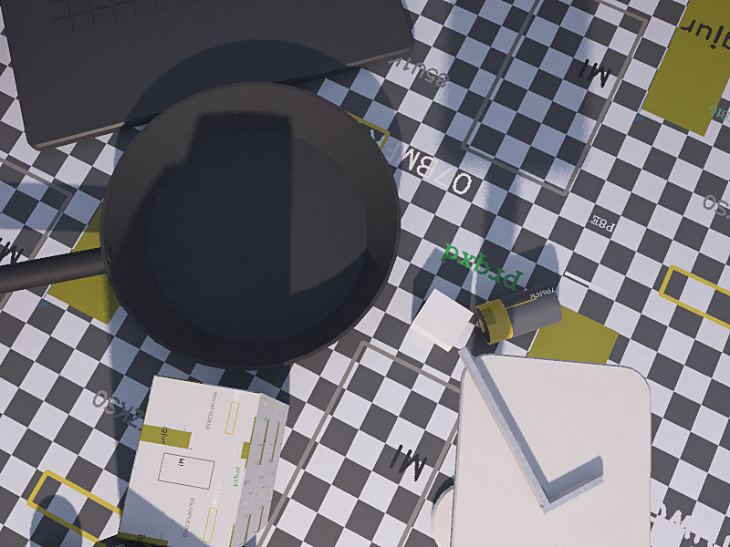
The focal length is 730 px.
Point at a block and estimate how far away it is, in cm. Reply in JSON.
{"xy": [442, 320], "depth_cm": 57.8}
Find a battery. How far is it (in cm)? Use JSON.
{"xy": [518, 314], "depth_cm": 57.4}
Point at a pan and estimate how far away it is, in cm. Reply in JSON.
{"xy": [242, 228], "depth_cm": 62.0}
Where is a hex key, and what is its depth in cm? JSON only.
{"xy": [517, 448], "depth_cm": 33.4}
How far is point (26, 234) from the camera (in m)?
0.62
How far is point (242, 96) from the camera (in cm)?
61.2
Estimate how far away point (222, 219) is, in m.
0.62
